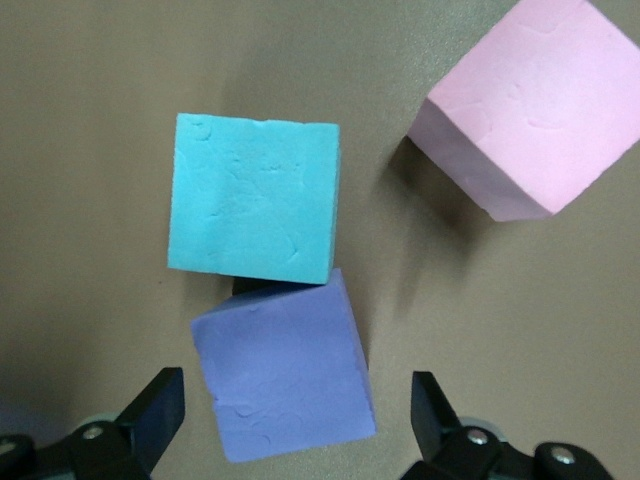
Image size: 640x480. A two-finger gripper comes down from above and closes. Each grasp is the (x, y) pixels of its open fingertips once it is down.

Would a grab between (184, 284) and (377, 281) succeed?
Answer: Yes

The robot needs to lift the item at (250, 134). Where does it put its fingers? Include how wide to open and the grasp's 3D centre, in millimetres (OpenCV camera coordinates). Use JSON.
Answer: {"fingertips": [[189, 286], [366, 263]], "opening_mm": 81, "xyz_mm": [-21, 14, 175]}

